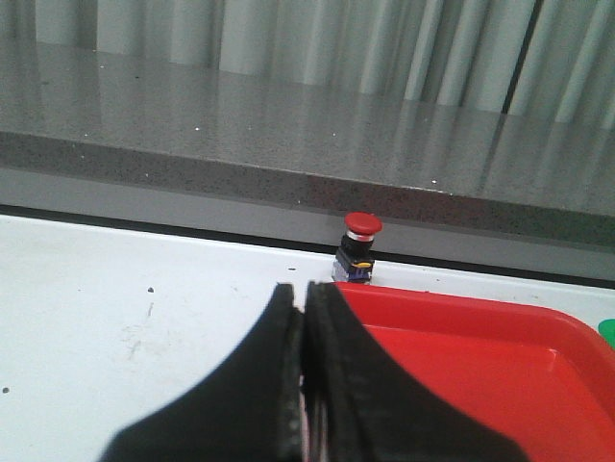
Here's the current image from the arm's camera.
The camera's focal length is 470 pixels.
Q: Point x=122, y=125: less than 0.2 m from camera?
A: no
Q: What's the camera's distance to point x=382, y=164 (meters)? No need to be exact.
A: 0.59 m or so.
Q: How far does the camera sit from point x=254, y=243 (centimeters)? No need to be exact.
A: Approximately 55 cm.
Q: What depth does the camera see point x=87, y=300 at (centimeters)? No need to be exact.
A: 41 cm, roughly.
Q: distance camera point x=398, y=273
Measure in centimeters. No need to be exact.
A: Estimated at 53 cm.
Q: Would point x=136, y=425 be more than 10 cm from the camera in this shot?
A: no
